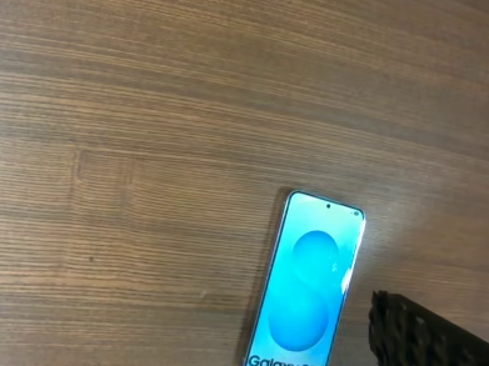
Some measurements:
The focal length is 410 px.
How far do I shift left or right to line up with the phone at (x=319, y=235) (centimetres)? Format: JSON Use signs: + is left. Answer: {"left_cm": -10.2}
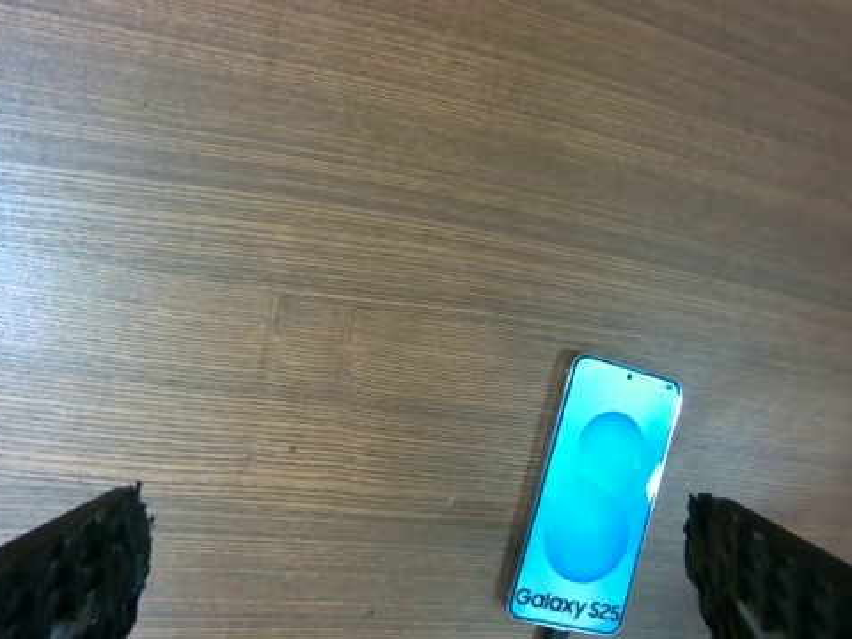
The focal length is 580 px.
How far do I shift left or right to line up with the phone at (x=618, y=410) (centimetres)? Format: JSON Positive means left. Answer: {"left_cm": -10.5}
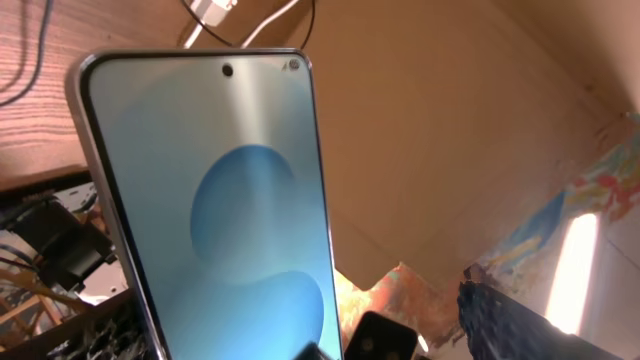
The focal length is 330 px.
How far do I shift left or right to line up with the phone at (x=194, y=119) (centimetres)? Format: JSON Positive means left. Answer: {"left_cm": 3.1}
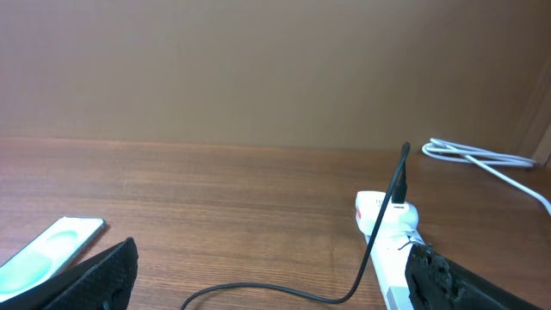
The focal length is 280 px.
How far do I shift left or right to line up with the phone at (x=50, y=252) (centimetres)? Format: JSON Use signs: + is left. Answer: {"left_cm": 27.5}
